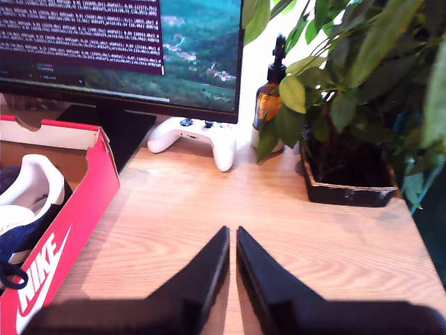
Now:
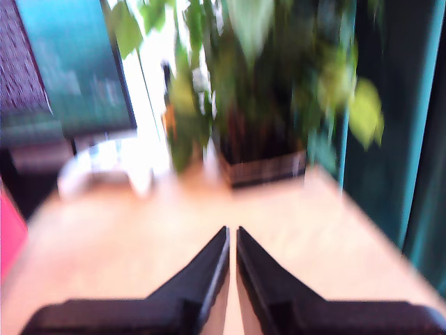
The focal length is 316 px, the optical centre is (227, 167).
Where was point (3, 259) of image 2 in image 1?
[99, 213]
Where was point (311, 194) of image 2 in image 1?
[389, 228]
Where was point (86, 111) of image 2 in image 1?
[193, 93]
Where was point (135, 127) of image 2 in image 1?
[236, 122]
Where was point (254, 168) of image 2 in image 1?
[338, 186]
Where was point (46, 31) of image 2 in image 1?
[177, 11]
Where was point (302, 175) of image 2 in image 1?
[384, 204]
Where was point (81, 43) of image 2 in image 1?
[209, 30]
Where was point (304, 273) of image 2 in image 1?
hidden
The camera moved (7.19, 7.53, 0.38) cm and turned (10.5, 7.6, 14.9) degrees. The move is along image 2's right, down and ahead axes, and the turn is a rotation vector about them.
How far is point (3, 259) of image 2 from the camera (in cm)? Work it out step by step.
Match in image 1: (99, 213)
Lens distortion: small
With the camera's turn undone = (99, 213) rotated by (-10.5, -7.6, -14.9) degrees = (65, 321)
Shift in x = 65 - 3 = 62 px
Pixels from centre = 65 - 227 = -162 px
Depth = (focal length * move right - pixels from centre * move ahead) / shift = (316 * 7.19 - (-162) * 0.38) / 62 = (2272.04 - (-61.56)) / 62 = 2333.6 / 62 = 37.6 cm
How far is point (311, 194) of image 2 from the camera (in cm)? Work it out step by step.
Match in image 1: (389, 228)
Lens distortion: small
With the camera's turn undone = (389, 228) rotated by (-10.5, -7.6, -14.9) degrees = (362, 246)
Shift in y = 246 - 194 = 52 px
Pixels from centre = 246 - 167 = 79 px
Depth = (focal length * move down - pixels from centre * move ahead) / shift = (316 * 7.53 - 79 * 0.38) / 52 = (2379.48 - 30.02) / 52 = 2349.46 / 52 = 45.2 cm
